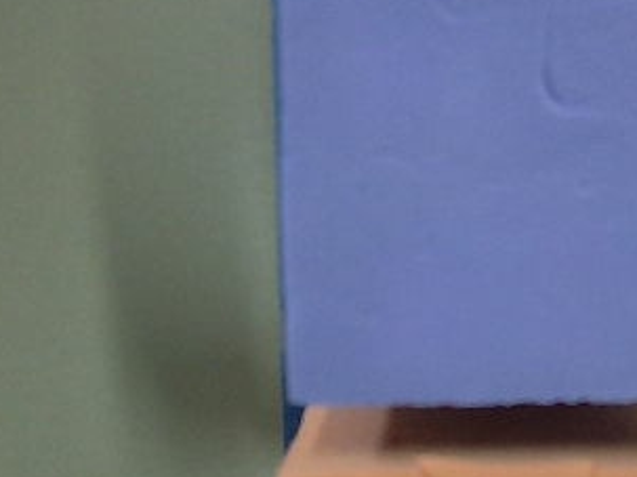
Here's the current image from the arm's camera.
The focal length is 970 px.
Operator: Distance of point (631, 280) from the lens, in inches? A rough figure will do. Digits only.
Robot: 4
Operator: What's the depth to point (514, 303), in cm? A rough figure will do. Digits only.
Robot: 10
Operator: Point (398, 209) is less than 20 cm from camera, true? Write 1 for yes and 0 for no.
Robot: 1
